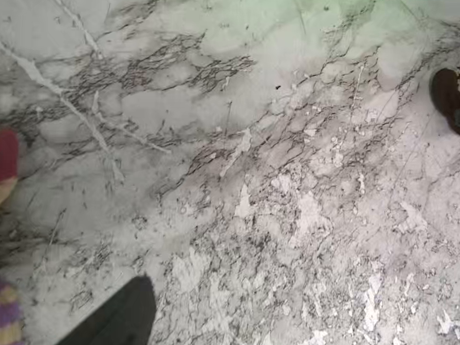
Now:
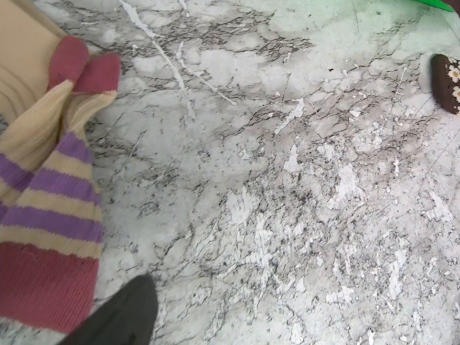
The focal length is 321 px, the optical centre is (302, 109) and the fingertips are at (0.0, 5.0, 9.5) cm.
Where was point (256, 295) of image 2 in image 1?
out of view
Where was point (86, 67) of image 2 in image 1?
out of view
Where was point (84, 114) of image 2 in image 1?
out of view
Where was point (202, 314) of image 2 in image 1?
out of view
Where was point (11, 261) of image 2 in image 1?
out of view
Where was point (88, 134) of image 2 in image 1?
out of view
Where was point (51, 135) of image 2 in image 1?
out of view
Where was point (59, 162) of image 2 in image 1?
out of view
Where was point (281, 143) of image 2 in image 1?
[228, 186]
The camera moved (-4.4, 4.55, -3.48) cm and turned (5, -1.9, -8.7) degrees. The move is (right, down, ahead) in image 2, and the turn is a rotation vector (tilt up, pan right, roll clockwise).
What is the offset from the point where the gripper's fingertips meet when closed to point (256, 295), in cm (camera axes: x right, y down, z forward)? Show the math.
Match in image 1: out of view, so can't triangulate
Depth by eye ≈ 25.3 cm
Right of the camera ≈ -3.7 cm
Down from the camera ≈ 13.7 cm
From the fingertips = (right, down, depth) - fingertips = (-3.7, 13.7, 25.3) - (0.0, 5.0, 9.5) = (-3.7, 8.7, 15.8) cm
Between the fingers? no
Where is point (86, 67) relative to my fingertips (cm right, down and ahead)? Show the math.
Match in image 1: out of view, so can't triangulate
Depth by eye ≈ 25.1 cm
Right of the camera ≈ -17.0 cm
Down from the camera ≈ -3.1 cm
From the fingertips = (right, down, depth) - fingertips = (-17.0, -3.1, 25.1) - (0.0, 5.0, 9.5) = (-17.0, -8.1, 15.6) cm
Between the fingers? no
